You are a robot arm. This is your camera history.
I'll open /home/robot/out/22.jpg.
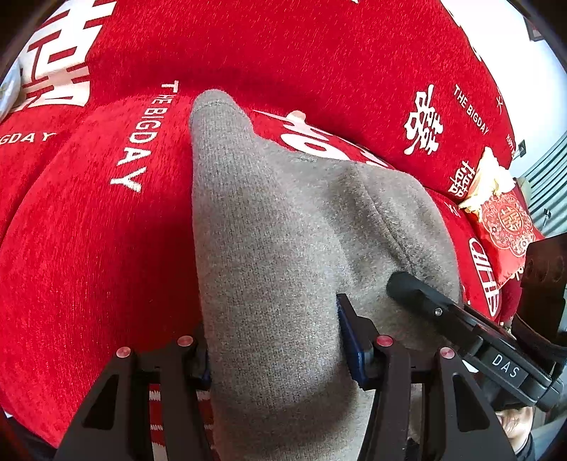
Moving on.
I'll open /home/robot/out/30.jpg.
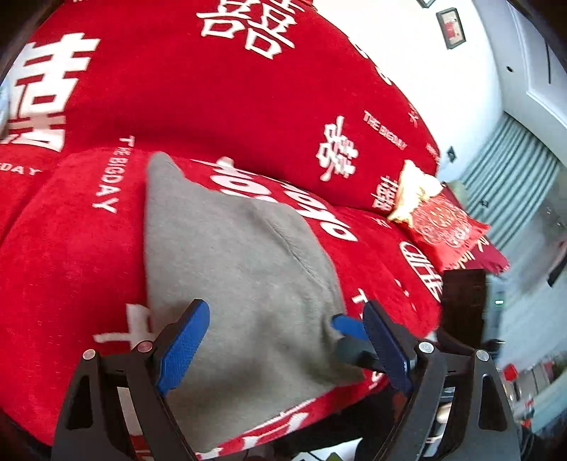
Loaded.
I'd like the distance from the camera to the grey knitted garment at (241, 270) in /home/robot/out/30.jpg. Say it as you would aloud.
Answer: one hundred ninety millimetres
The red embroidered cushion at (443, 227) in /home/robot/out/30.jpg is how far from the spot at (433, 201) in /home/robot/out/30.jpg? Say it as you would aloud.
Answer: one hundred fifty-five millimetres
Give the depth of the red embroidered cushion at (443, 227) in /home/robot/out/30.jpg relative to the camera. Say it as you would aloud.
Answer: seven hundred ninety-seven millimetres
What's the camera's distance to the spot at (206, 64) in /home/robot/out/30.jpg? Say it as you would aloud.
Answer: three hundred twenty-one millimetres
